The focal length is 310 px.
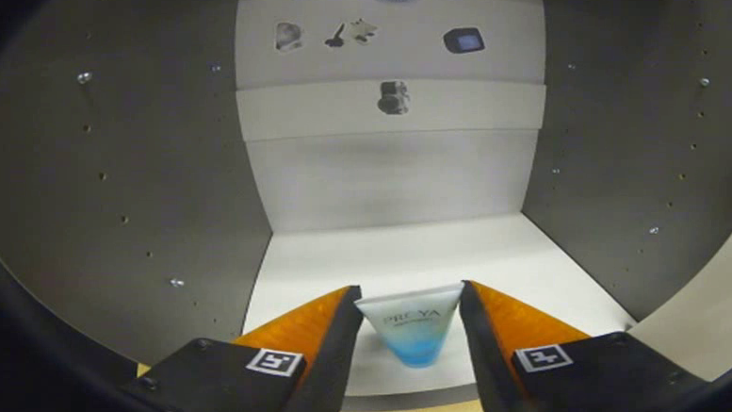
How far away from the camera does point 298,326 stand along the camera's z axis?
11.2 cm

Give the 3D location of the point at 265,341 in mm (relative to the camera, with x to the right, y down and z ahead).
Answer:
(-38, 57, 99)

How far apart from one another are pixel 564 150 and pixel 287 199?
0.349 metres

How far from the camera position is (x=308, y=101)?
1.063 ft

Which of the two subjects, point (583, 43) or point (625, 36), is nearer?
point (625, 36)

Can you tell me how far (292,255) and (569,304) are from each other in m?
0.322

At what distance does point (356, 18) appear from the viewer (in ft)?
0.914

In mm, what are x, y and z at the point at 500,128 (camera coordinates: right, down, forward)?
(166, -110, 346)

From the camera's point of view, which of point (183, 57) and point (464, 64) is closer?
point (183, 57)

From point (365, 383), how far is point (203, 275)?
0.165 meters

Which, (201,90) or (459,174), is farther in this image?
(459,174)

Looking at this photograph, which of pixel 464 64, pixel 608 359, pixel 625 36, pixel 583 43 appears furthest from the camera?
pixel 464 64

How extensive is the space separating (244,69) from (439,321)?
0.336 metres

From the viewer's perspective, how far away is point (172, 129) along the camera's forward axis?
195mm

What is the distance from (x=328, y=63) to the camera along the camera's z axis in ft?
1.000

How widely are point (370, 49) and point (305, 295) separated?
310mm

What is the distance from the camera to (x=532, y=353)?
0.072 meters

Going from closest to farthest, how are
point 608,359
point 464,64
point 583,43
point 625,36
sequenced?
1. point 608,359
2. point 625,36
3. point 583,43
4. point 464,64

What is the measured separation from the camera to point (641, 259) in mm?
196

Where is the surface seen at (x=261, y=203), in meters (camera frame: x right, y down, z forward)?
(-0.138, -0.003, 0.389)

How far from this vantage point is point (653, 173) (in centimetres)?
17.3

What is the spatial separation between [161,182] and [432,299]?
197 mm

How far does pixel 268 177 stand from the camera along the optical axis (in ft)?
1.220
